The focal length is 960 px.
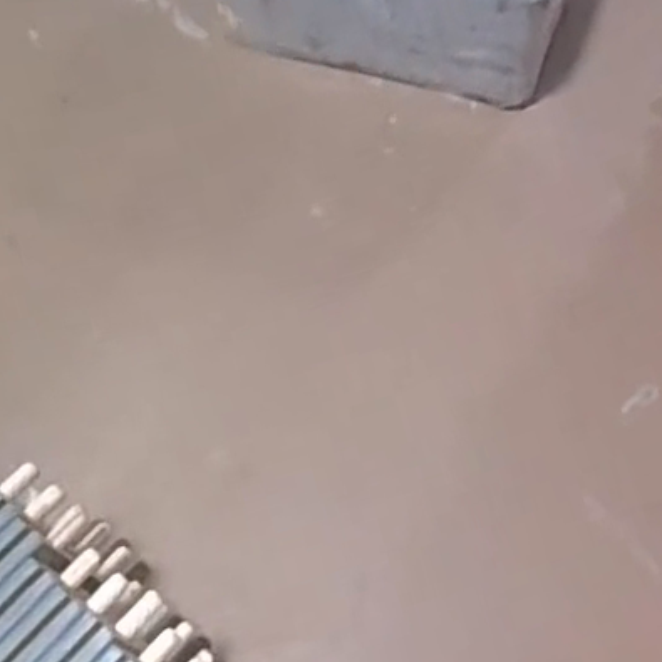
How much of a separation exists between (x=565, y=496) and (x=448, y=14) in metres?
0.268

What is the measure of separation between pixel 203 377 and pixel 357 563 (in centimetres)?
13.1

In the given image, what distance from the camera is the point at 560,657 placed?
1.461 feet

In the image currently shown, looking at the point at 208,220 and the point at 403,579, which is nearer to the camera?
the point at 403,579

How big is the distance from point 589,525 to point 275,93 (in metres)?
0.319

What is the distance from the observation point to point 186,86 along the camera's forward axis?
601 millimetres

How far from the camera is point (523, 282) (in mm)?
529

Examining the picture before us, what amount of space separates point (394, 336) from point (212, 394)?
0.334 ft

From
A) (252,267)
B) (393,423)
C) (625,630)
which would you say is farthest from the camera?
(252,267)

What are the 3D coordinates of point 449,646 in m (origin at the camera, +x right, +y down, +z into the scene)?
(0.056, 0.148, 0.451)

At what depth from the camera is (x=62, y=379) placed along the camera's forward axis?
0.530 metres

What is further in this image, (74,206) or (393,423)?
(74,206)

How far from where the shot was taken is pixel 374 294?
1.743 feet

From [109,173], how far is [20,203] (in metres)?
0.053

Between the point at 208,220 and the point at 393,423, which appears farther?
the point at 208,220

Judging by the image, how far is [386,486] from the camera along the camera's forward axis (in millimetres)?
481

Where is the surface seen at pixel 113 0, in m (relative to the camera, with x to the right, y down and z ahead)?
(-0.141, -0.216, 0.639)

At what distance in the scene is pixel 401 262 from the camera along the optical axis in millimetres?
538

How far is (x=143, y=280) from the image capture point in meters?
0.550

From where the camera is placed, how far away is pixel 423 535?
0.470m

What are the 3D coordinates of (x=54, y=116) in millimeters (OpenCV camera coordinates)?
(-167, -130, 596)

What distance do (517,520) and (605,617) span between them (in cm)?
6.1

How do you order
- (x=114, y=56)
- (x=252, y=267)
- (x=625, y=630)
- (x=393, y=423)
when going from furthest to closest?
(x=114, y=56)
(x=252, y=267)
(x=393, y=423)
(x=625, y=630)
